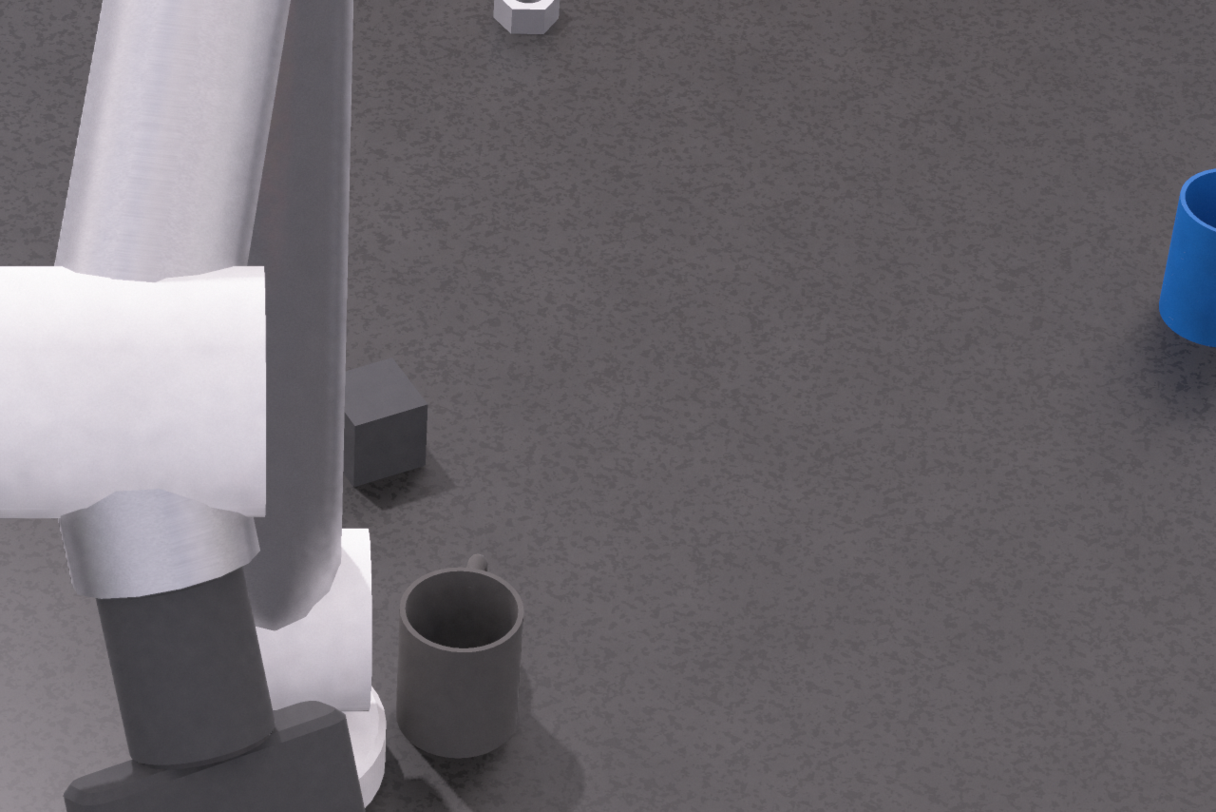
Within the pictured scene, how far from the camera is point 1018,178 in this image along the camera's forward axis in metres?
2.515

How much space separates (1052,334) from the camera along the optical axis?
239.3 cm

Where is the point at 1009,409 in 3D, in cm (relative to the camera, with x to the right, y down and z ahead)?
(24.3, 0.2, 233.4)

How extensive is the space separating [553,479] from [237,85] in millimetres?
806

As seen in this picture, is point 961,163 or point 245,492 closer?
point 245,492

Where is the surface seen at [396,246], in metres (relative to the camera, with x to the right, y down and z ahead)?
(-0.132, -0.100, 2.420)

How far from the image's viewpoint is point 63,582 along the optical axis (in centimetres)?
216.8

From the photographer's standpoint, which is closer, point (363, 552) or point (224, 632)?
point (224, 632)

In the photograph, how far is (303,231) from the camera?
1790mm

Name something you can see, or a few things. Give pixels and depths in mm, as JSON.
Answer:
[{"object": "mug", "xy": [459, 661], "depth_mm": 2034}]

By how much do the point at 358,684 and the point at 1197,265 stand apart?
2.187 feet

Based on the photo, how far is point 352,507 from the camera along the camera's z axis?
2231 millimetres

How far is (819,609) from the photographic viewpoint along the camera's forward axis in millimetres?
2189

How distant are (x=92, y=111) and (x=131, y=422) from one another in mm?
136

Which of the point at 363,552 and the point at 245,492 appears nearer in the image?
the point at 245,492

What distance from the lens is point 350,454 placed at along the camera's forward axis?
2.234 m

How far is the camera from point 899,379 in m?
2.350

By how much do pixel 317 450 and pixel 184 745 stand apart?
43.8 centimetres
